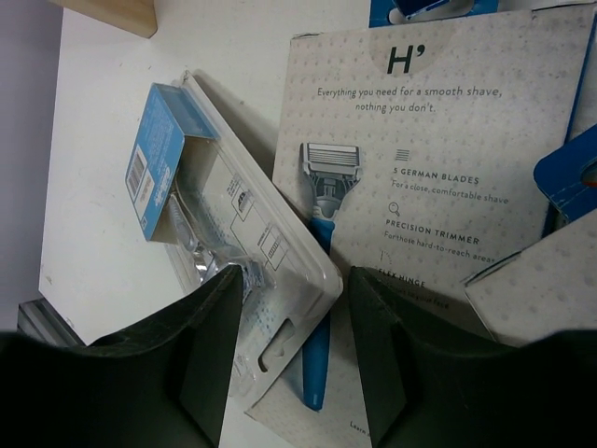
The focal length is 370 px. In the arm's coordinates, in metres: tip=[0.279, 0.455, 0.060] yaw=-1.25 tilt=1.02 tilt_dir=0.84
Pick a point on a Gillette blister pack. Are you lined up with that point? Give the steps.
Gillette blister pack: pixel (206, 203)
Spot straight below the gripper: (307, 265)
Gap right in the picture ≈ -0.074 m
Gap up in the picture ≈ 0.028 m
Picture right, in the arm's axes = (cos(yaw), sin(yaw)) = (cos(-1.25), sin(-1.25)) = (0.315, -0.949)
Picture up, in the arm's axes = (-sin(yaw), cos(yaw)) = (0.949, 0.315)
Move = gap right × picture right + gap up × picture up = -0.074 × (0.315, -0.949) + 0.028 × (0.949, 0.315) = (0.003, 0.079) m
Goal = tip + move = (0.279, 0.455) + (0.003, 0.079) = (0.282, 0.534) m
Distance to move = √(0.003² + 0.079²) = 0.079 m
Lined up (within 0.02 m)? 0.079 ≥ 0.02, so no
